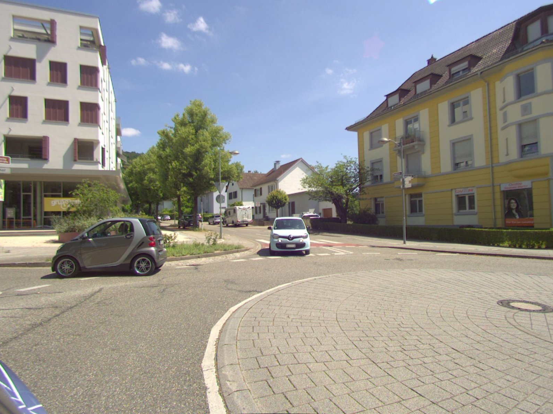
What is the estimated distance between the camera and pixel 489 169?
22.9 metres

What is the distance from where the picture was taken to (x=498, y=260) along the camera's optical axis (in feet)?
39.8

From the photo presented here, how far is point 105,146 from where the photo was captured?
3229 centimetres

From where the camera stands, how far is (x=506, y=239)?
644 inches

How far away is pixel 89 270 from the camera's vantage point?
8872mm

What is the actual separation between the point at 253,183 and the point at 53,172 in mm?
50279

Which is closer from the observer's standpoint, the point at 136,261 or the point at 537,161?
the point at 136,261

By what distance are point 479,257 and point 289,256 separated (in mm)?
7135

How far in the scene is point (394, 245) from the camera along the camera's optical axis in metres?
18.6

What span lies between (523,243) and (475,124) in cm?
1131

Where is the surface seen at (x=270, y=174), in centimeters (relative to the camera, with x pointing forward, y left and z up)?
(6278, 117, 584)

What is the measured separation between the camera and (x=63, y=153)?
86.2 ft

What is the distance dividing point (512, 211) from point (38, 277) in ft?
81.6

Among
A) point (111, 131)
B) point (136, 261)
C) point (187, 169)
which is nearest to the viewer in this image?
point (136, 261)

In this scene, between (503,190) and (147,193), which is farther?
(147,193)

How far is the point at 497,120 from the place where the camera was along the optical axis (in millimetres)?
22465

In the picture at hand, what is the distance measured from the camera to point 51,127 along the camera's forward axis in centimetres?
2608

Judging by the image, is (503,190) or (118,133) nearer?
(503,190)

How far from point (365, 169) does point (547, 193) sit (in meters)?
16.6

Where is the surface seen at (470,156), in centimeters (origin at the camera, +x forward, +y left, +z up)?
(2452, -1388, 356)

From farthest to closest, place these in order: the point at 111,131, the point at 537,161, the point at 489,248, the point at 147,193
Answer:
the point at 147,193 → the point at 111,131 → the point at 537,161 → the point at 489,248

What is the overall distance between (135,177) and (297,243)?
59.8 m

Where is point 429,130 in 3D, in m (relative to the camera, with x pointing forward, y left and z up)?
(27.51, -12.24, 5.94)
